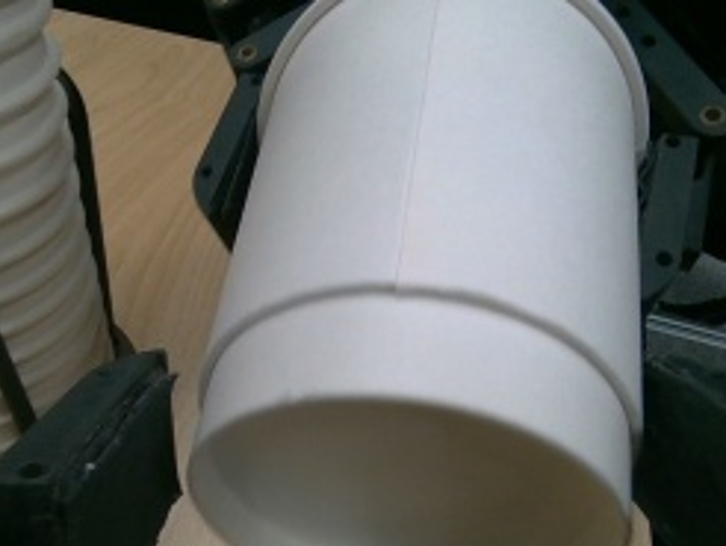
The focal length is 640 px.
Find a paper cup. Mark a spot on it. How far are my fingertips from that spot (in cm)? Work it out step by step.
Where the fingertips would meet: pixel (388, 396), depth ≈ 11.4 cm
Paper cup: pixel (423, 420), depth ≈ 6.4 cm
Ahead = object depth − fingertip depth = 6.4 − 11.4 = -5.0 cm
Right of the fingertips ≈ -0.1 cm
Down from the fingertips ≈ -0.1 cm
Total distance = √(ahead² + right² + down²) = √((-5.0)² + (-0.1)² + (-0.1)²) = 5.0 cm
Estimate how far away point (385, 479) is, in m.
0.07
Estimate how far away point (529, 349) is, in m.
0.07
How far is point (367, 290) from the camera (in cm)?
6.9
